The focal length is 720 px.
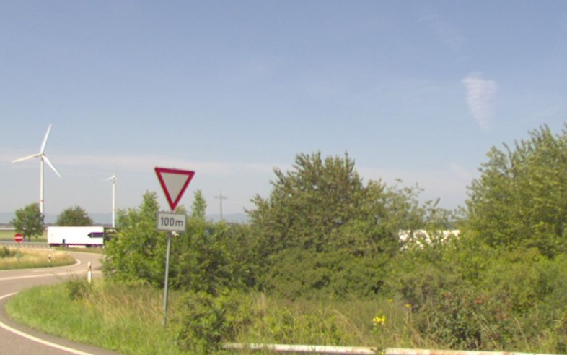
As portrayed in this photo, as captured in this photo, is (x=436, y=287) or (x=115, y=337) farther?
(x=436, y=287)

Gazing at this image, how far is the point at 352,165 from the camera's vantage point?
41.4 metres

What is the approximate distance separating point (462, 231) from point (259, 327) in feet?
87.0

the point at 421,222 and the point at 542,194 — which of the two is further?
the point at 421,222

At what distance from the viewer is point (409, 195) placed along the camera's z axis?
129ft

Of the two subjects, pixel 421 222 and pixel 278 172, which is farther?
pixel 278 172

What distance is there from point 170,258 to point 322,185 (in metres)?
11.6

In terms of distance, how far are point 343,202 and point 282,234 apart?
401 centimetres

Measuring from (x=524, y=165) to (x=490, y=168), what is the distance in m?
5.18

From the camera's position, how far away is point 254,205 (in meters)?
43.3

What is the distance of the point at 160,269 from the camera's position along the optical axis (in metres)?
33.3

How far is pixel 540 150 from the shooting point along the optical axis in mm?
38202

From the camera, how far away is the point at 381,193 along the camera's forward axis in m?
39.3

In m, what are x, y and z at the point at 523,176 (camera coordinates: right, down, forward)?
(11.89, -0.03, 35.87)

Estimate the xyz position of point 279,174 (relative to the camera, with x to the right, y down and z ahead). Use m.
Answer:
(-0.24, -0.12, 43.08)

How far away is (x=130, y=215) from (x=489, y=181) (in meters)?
17.5

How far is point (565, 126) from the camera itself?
123ft

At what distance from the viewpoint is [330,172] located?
42.6 meters

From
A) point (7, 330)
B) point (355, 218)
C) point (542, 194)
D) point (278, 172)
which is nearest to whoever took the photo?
point (7, 330)

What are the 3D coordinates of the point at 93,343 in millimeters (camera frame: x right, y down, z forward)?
(-3304, 2810, 12315)

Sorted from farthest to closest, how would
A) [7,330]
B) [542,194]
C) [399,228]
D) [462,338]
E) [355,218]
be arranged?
[355,218]
[399,228]
[542,194]
[7,330]
[462,338]

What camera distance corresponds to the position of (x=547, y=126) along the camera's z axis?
3908 centimetres

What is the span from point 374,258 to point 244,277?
24.9 feet
